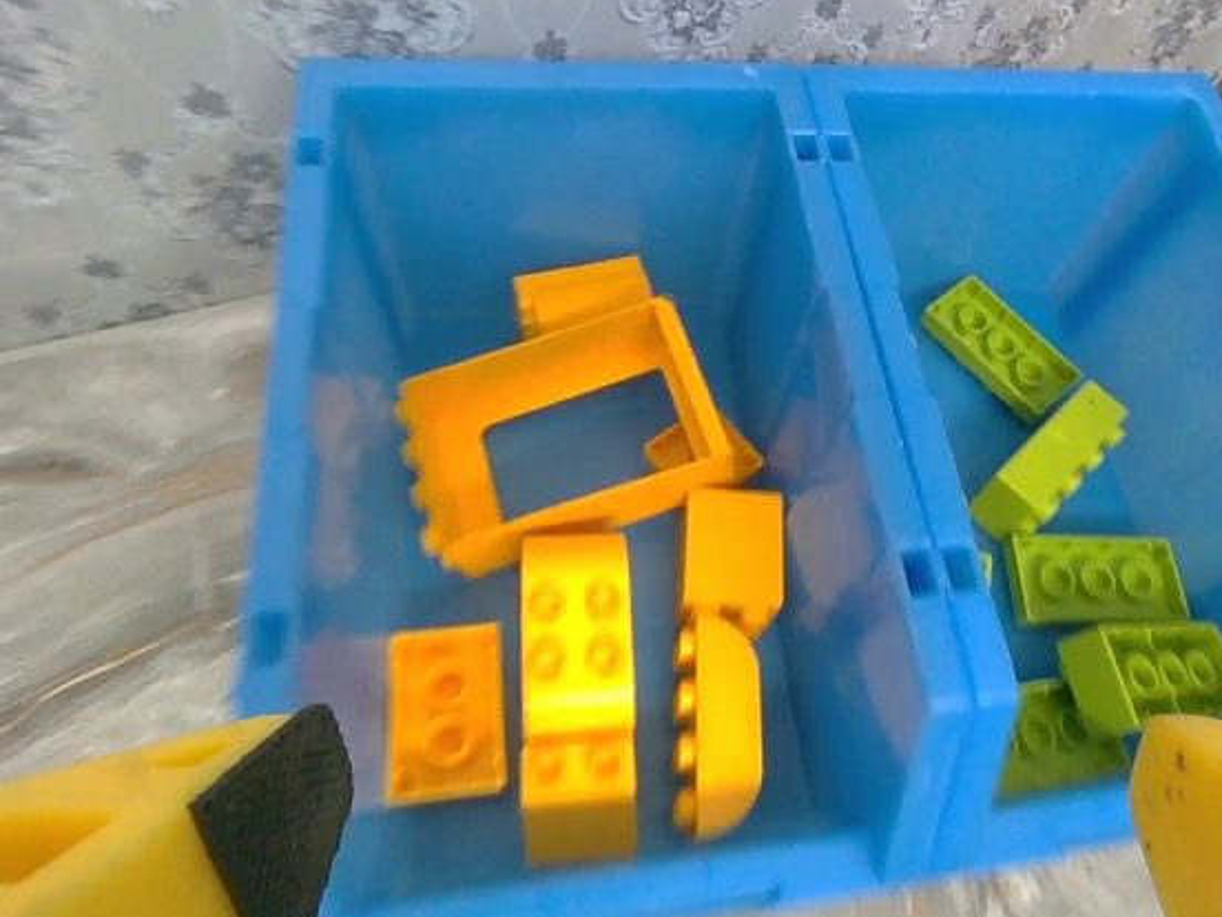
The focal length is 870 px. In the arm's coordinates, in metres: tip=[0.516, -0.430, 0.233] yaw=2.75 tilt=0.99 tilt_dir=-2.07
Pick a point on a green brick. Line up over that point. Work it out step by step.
Green brick: at (1006, 353)
Spot straight below the gripper: (639, 872)
Offset right in the picture ≈ 0.145 m
Offset up in the picture ≈ 0.201 m
Picture right, in the arm's axes = (cos(yaw), sin(yaw)) = (cos(2.75), sin(2.75)) = (-0.924, 0.382)
Picture up, in the arm's axes = (-sin(yaw), cos(yaw)) = (-0.382, -0.924)
Move = offset right × picture right + offset up × picture up = 0.145 × (-0.924, 0.382) + 0.201 × (-0.382, -0.924) = (-0.211, -0.130) m
Target = tip + move = (0.516, -0.430) + (-0.211, -0.130) = (0.305, -0.560) m
Length of the move = √((-0.211)² + (-0.130)²) = 0.248 m
Lined up to begin with (within 0.02 m)? 0.248 ≥ 0.02, so no
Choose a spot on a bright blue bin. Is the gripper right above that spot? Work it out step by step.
Bright blue bin: at (800, 204)
Spot straight below the gripper: (639, 872)
Offset right in the picture ≈ 0.033 m
Offset up in the picture ≈ 0.171 m
Picture right, in the arm's axes = (cos(yaw), sin(yaw)) = (cos(2.75), sin(2.75)) = (-0.924, 0.382)
Picture up, in the arm's axes = (-sin(yaw), cos(yaw)) = (-0.382, -0.924)
Move = offset right × picture right + offset up × picture up = 0.033 × (-0.924, 0.382) + 0.171 × (-0.382, -0.924) = (-0.096, -0.145) m
Target = tip + move = (0.516, -0.430) + (-0.096, -0.145) = (0.420, -0.575) m
Length of the move = √((-0.096)² + (-0.145)²) = 0.174 m
Lined up (within 0.02 m)? 0.174 ≥ 0.02, so no
